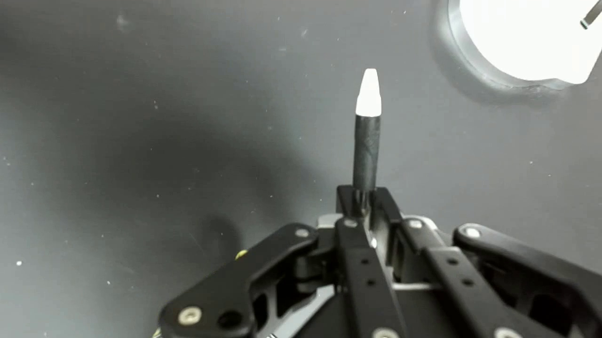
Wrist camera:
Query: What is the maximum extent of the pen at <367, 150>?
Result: approximately 6.7cm
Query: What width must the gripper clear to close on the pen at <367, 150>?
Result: approximately 1.1cm
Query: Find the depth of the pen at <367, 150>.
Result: approximately 16.1cm
